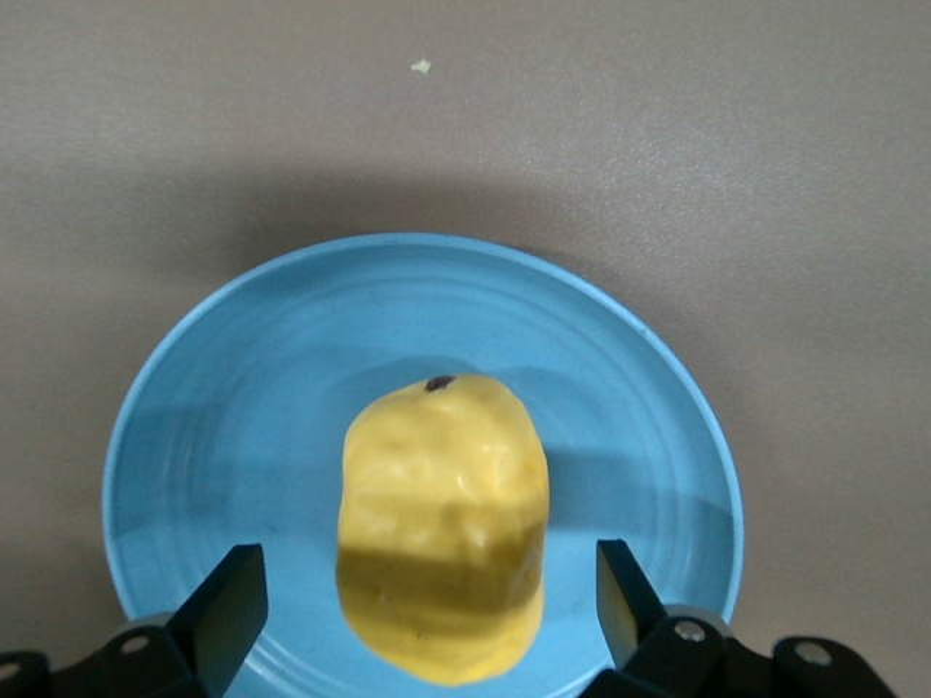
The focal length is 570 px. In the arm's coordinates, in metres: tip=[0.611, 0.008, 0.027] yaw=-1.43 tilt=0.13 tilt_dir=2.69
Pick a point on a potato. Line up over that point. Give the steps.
Potato: at (444, 509)
Going straight down, the gripper lands at: (431, 556)
Error right in the image ≈ 0.007 m
Error up in the image ≈ 0.027 m
Image right, in the arm's axes = (cos(yaw), sin(yaw)) = (cos(-1.43), sin(-1.43)) = (0.140, -0.990)
Image up, in the arm's axes = (-sin(yaw), cos(yaw)) = (0.990, 0.140)
Move = error right * image right + error up * image up = 0.007 * (0.140, -0.990) + 0.027 * (0.990, 0.140) = (0.028, -0.003) m
Goal = tip + move = (0.611, 0.008) + (0.028, -0.003) = (0.639, 0.005) m
Length of the move = sqrt(0.028^2 + (-0.003)^2) = 0.028 m
Lined up to begin with (within 0.02 m)? 0.028 >= 0.02, so no
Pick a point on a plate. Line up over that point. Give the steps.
Plate: at (202, 438)
Going straight down, the gripper lands at: (431, 556)
Error right in the image ≈ -0.075 m
Error up in the image ≈ 0.029 m
Image right, in the arm's axes = (cos(yaw), sin(yaw)) = (cos(-1.43), sin(-1.43)) = (0.140, -0.990)
Image up, in the arm's axes = (-sin(yaw), cos(yaw)) = (0.990, 0.140)
Move = error right * image right + error up * image up = -0.075 * (0.140, -0.990) + 0.029 * (0.990, 0.140) = (0.018, 0.078) m
Goal = tip + move = (0.611, 0.008) + (0.018, 0.078) = (0.629, 0.086) m
Length of the move = sqrt(0.018^2 + 0.078^2) = 0.080 m
Lined up to begin with (within 0.02 m)? 0.080 >= 0.02, so no
